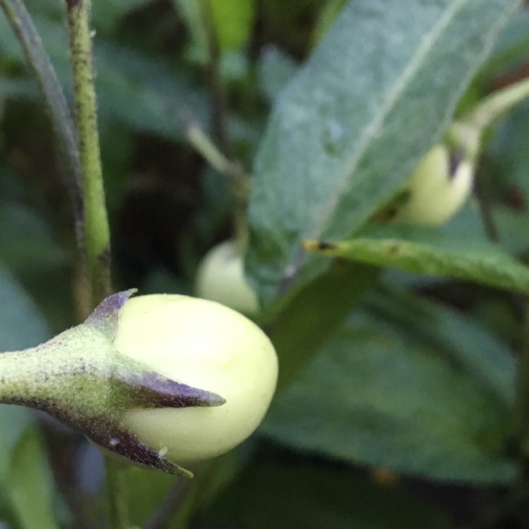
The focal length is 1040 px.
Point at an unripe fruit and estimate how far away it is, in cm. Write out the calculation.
Position in the image: (202, 366)
Opposite edges: (161, 294), (233, 446)
Size in pixels = √((233 − 161)² + (446 − 294)²) = 168 px
Real size ≈ 2.1 cm
Depth = focal length × real size / size in pixels = 1040 × 2.1 / 168 = 13.0 cm
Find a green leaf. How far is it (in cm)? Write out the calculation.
Position in the image: (405, 395)
Opposite edges: (287, 391), (511, 399)
Size in pixels = √((511 − 287)² + (399 − 391)²) = 224 px
Real size ≈ 4.8 cm
Depth = focal length × real size / size in pixels = 1040 × 4.8 / 224 = 22.3 cm
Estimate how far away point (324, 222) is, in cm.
17.6
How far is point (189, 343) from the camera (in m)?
0.13
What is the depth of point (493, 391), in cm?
23.7
